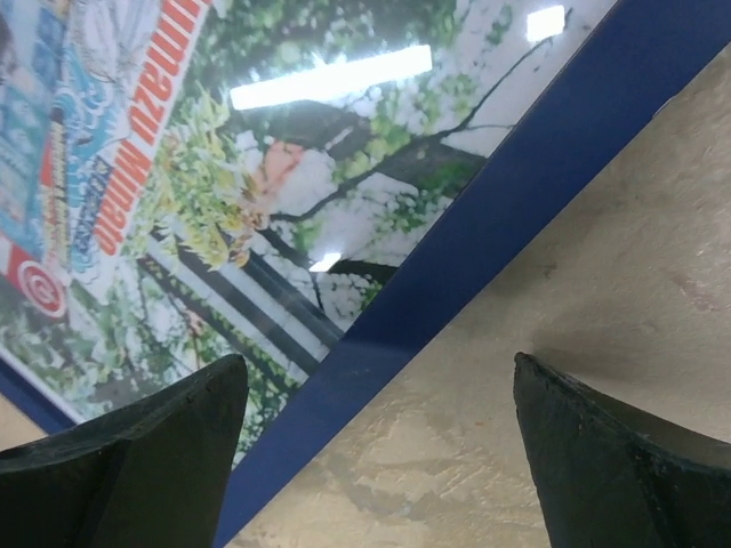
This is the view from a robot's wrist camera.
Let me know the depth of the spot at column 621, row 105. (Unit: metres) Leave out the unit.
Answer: 0.106
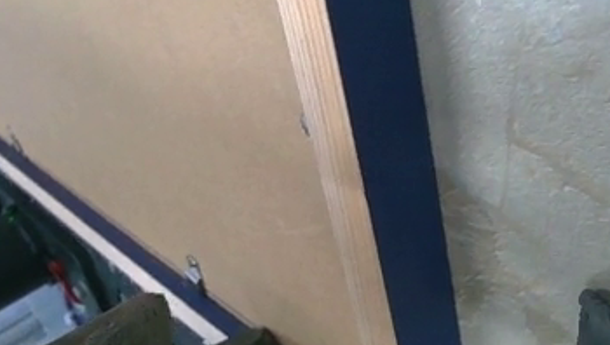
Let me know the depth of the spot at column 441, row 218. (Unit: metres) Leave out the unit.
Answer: 0.168
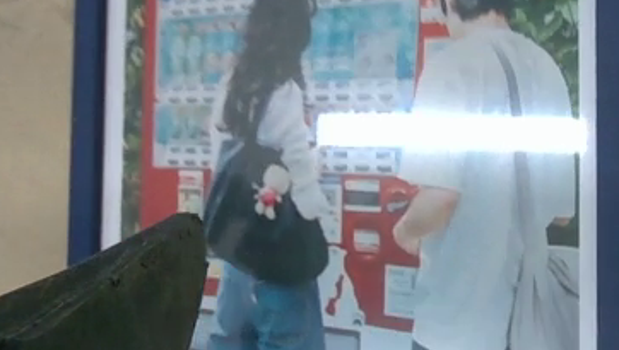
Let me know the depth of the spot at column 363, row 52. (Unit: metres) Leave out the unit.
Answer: 0.357
